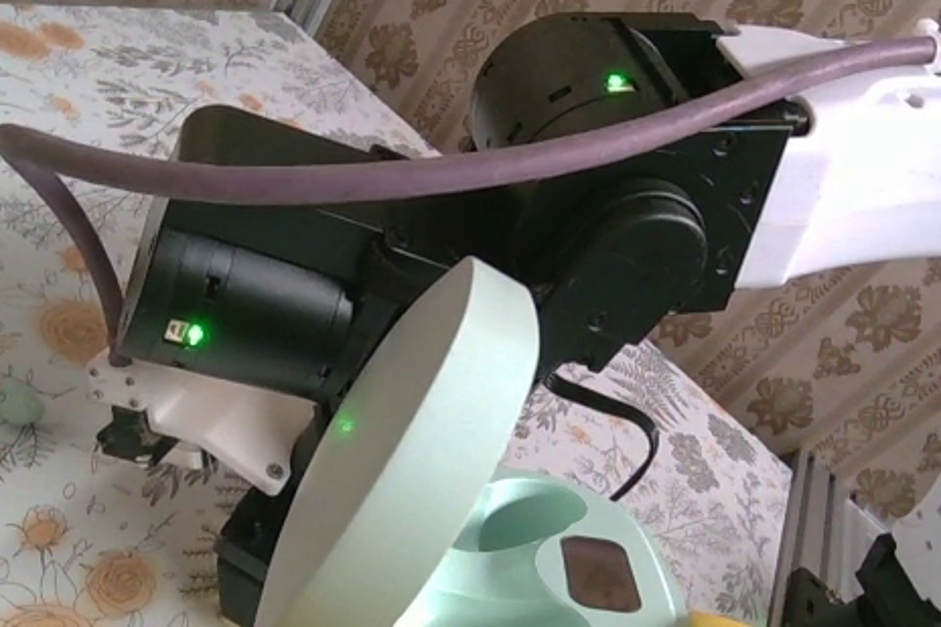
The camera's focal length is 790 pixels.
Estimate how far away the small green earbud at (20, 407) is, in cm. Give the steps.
Real size ≈ 2.3 cm
Edges: (2, 382), (33, 425)
Size in the image = √((33 - 2)² + (425 - 382)²) = 53 px
Distance from the camera = focal length × real size / size in the image = 790 × 2.3 / 53 = 34.3 cm
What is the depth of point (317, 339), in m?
0.214
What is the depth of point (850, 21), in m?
0.683
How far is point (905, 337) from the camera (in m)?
0.754
